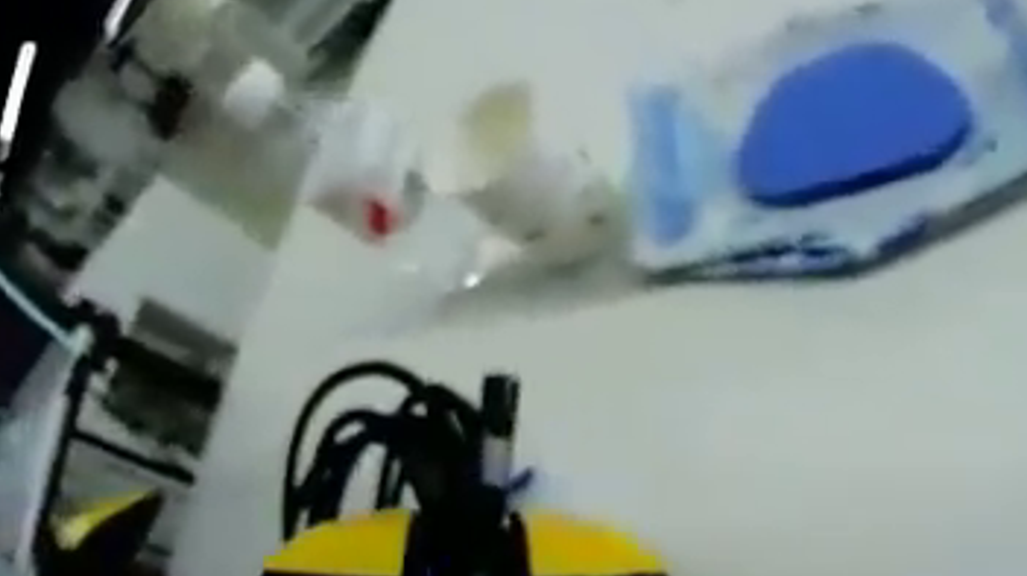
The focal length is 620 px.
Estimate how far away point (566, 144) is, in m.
0.28
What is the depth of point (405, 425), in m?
0.14
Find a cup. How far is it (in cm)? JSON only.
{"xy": [548, 200], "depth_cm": 27.5}
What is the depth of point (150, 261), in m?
1.84
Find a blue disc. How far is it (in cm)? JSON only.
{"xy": [858, 118], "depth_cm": 21.5}
